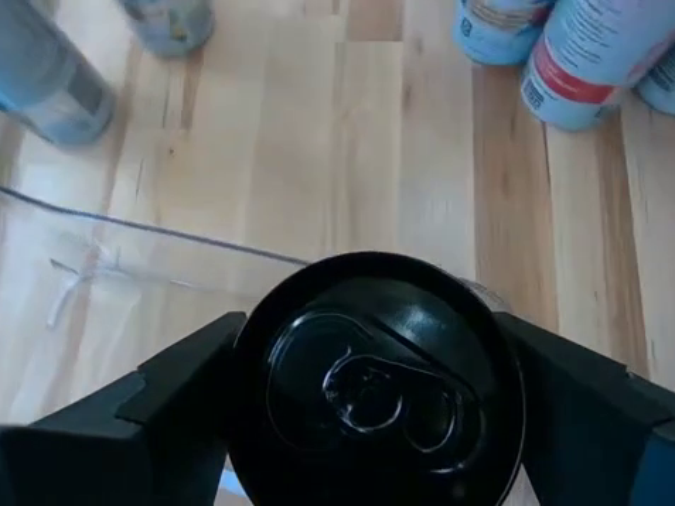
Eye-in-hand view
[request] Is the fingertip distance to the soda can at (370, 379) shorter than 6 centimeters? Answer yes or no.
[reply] yes
